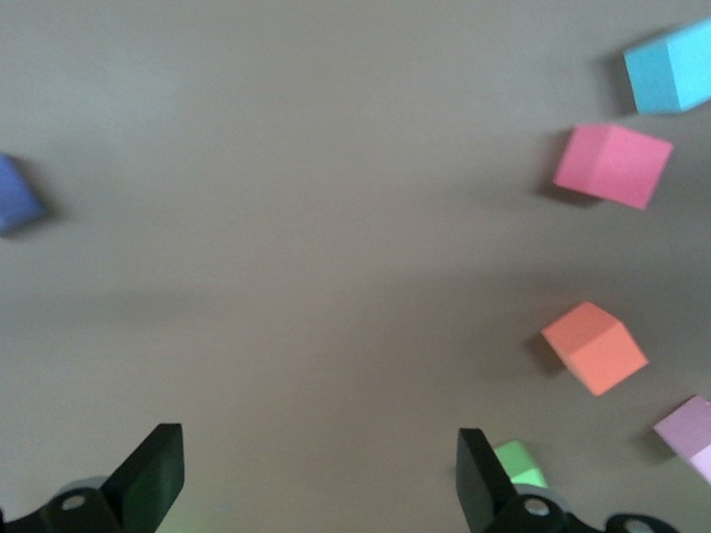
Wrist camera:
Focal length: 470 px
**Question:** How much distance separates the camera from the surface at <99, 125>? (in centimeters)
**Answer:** 42.8 centimeters, roughly.

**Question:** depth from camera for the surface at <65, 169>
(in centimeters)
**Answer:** It's 43.6 centimeters away.

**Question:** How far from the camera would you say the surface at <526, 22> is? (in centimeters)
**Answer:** 42.6 centimeters from the camera.

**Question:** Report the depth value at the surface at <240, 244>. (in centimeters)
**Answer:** That's 46.6 centimeters.

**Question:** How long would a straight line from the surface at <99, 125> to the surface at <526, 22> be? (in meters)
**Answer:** Close to 0.403 meters.

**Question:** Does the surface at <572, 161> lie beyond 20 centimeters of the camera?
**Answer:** yep

